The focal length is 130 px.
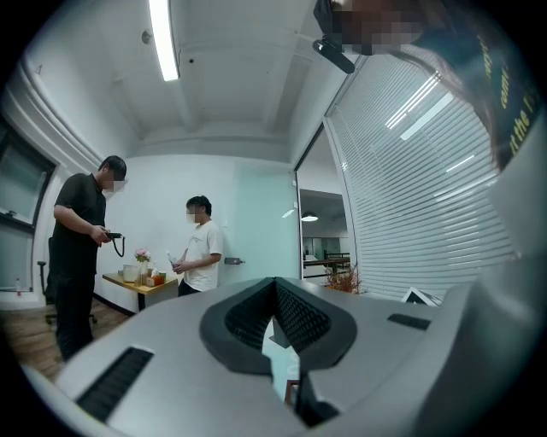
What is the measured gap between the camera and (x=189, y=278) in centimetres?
104.1

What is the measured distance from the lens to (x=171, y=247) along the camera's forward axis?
4.394ft

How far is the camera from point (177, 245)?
1.364m

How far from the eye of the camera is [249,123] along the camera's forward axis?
7.520ft

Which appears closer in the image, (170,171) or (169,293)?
(169,293)

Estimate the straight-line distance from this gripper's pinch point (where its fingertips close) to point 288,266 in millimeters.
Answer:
1500

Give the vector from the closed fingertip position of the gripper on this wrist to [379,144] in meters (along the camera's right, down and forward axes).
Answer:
(0.599, -0.475, 0.459)

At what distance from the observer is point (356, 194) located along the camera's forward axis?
2.435ft

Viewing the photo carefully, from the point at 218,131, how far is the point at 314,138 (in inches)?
74.42

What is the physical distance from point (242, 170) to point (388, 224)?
5.907 ft

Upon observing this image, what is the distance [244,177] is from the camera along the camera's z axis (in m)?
1.768

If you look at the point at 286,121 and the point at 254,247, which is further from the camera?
the point at 286,121

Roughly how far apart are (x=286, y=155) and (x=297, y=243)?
1.617m

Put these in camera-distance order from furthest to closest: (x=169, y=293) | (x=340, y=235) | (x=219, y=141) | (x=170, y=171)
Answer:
(x=340, y=235), (x=219, y=141), (x=170, y=171), (x=169, y=293)

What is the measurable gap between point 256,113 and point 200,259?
264.2 cm

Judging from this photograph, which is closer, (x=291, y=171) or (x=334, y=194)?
(x=291, y=171)

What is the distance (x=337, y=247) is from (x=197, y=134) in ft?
14.252

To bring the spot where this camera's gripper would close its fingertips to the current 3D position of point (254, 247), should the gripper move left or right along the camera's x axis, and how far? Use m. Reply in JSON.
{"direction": "left", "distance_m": 0.252}

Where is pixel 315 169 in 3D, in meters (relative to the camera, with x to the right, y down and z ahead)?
(0.807, -0.931, 2.377)

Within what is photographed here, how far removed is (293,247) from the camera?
5.180ft

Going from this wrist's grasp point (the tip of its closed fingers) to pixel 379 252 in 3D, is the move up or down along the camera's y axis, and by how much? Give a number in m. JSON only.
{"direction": "down", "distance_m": 0.133}

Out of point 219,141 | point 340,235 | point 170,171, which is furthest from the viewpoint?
point 340,235

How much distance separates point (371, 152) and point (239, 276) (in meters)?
1.655

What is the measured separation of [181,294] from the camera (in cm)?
105.2

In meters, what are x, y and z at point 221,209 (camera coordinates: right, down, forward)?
(-0.677, -0.093, 1.580)

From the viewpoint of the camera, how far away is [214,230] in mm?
1161

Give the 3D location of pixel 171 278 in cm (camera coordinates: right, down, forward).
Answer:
(-120.1, 72.4, 117.7)
